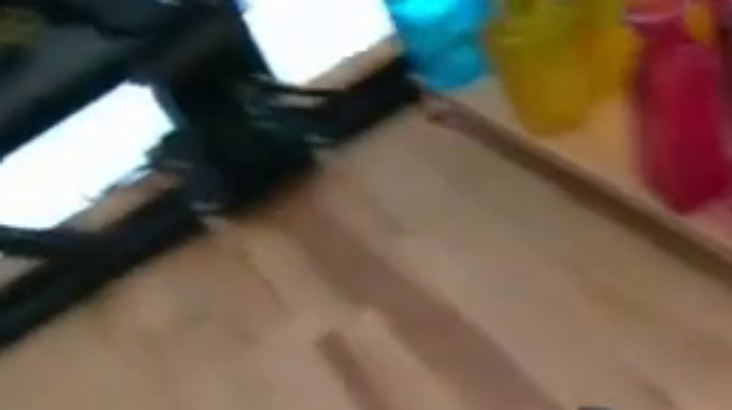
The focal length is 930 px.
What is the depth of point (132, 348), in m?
0.675
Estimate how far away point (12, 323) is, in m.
0.737
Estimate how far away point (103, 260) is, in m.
0.744
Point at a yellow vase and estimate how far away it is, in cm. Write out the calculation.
Location: (531, 32)
Endpoints: (490, 59), (576, 41)
Apparent span = √((576 − 490)² + (59 − 41)²) = 88 px
Real span ≈ 5.5 cm
Depth = focal length × real span ÷ apparent span = 930 × 5.5 ÷ 88 = 58.1 cm
